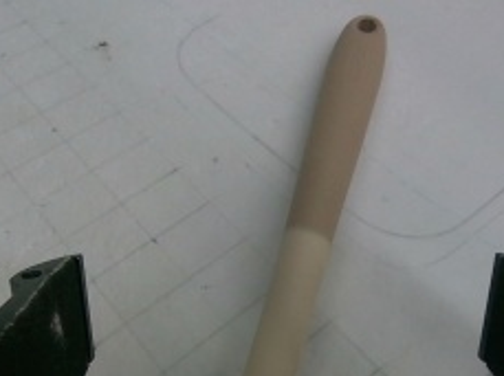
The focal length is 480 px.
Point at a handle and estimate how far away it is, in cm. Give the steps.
Position in the image: (309, 240)
Edge pixels: (276, 267), (323, 279)
Size in pixels = sqrt((323 - 276)**2 + (279 - 267)**2) = 49 px
Real size ~ 1.4 cm
Depth = focal length * real size / size in pixels = 480 * 1.4 / 49 = 13.7 cm
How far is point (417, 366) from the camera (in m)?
0.138
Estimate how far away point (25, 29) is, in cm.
21.8
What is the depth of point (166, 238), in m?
0.161
